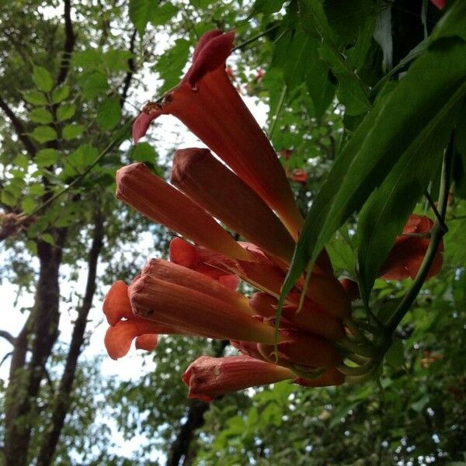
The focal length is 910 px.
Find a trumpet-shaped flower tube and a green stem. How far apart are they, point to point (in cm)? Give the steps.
Trumpet-shaped flower tube: at (226, 125), depth: about 25.2 cm
Green stem: at (430, 249), depth: about 27.6 cm
Gap across the image: about 7.1 cm
Depth gap = 27.6 - 25.2 = 2.4 cm
Straight-line distance = sqrt(gap across the image^2 + depth gap^2) = sqrt(7.1^2 + 2.4^2) = 7.5 cm
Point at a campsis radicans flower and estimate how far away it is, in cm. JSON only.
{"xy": [224, 257], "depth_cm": 27.2}
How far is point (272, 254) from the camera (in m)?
0.260
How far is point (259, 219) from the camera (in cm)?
25.7
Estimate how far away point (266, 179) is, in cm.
26.0
